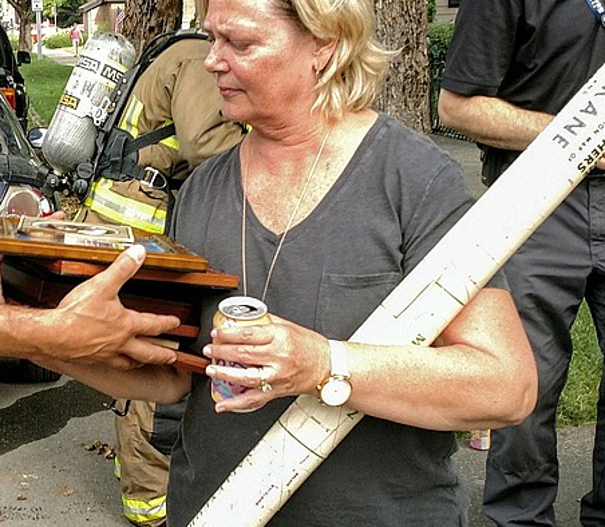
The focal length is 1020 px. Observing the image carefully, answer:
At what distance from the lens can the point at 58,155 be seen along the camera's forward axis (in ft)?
13.9

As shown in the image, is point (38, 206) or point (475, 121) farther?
point (475, 121)

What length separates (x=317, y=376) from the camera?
155 cm

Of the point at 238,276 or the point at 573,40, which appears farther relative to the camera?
the point at 573,40

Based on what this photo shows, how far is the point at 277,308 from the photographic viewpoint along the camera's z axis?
1796 mm

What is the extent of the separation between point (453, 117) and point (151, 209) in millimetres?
1150

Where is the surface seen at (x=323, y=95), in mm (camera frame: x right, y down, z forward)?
(37, -302, 1842)

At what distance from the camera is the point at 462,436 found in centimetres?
492

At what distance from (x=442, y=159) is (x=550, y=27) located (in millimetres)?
1615

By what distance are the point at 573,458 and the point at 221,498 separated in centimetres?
334

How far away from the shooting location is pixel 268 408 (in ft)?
6.05

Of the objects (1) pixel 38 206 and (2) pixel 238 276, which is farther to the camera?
(1) pixel 38 206

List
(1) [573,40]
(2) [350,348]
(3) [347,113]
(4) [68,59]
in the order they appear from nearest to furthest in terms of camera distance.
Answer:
(2) [350,348], (3) [347,113], (1) [573,40], (4) [68,59]

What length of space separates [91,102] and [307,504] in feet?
9.02

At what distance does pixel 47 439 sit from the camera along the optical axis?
16.6ft

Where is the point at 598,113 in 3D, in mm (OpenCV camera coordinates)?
(453, -234, 1634)

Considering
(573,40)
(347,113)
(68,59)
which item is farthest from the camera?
(68,59)

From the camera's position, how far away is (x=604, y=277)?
11.0 feet

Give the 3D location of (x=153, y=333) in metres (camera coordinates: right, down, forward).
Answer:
(-0.25, 0.12, 1.73)

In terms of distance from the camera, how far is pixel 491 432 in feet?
12.4

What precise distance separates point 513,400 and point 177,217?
725mm

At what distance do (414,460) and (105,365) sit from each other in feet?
1.92

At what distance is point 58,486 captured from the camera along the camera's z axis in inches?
178
